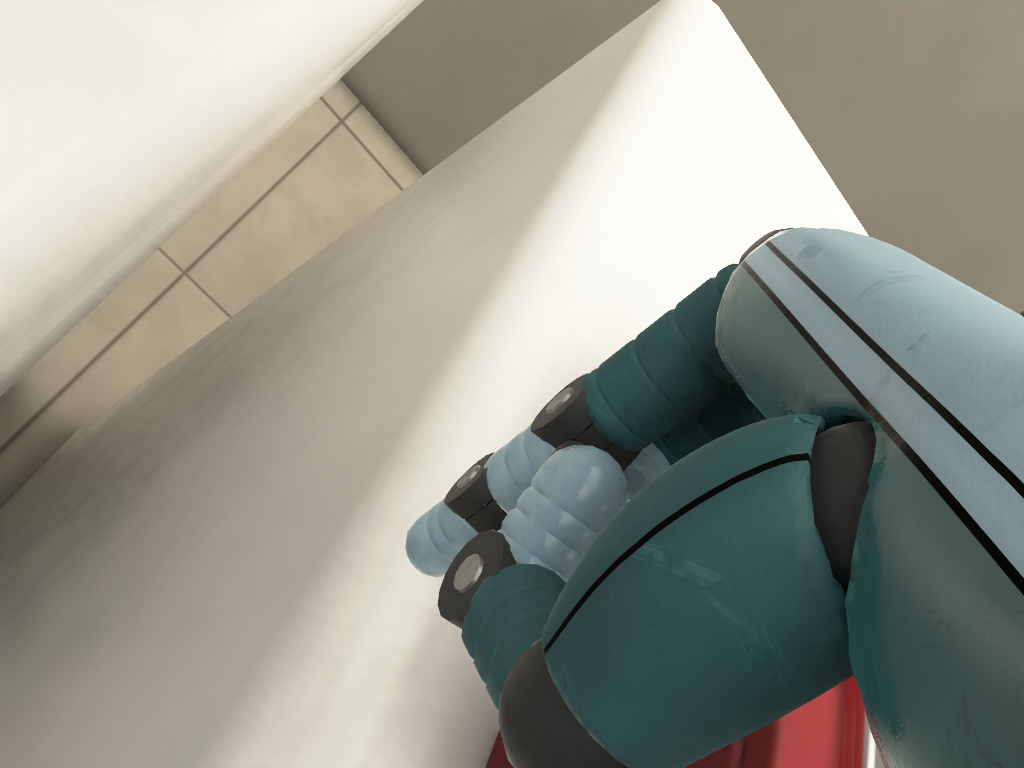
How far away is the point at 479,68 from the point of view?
4.598 feet

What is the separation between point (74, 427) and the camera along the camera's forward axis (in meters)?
1.000

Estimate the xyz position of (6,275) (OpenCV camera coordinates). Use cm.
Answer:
(-9.3, -2.0, 16.1)

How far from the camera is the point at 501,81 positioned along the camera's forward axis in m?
1.403

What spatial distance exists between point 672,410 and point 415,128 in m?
1.471

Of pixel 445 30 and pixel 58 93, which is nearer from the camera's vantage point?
pixel 58 93

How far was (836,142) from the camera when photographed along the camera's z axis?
128.7 centimetres

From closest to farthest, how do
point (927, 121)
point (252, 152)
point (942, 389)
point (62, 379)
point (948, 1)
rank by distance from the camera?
point (942, 389), point (252, 152), point (62, 379), point (948, 1), point (927, 121)

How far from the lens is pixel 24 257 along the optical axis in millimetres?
164

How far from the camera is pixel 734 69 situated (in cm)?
44.5

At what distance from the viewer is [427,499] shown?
0.706 ft

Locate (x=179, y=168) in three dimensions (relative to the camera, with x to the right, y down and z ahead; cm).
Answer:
(-7.6, -4.9, 20.0)

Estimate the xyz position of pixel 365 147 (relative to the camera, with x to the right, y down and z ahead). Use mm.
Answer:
(-249, -402, 1493)

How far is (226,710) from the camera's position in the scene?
0.181 metres

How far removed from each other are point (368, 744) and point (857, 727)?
0.313ft

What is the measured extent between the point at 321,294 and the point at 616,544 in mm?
443

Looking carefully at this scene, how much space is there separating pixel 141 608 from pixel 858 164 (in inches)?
49.65

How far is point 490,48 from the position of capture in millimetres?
1372

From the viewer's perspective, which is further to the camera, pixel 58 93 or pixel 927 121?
pixel 927 121

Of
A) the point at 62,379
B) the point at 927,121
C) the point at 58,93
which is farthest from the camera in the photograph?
the point at 927,121

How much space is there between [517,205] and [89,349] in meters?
0.865

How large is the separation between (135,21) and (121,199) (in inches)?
1.64

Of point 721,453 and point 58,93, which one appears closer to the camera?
point 721,453
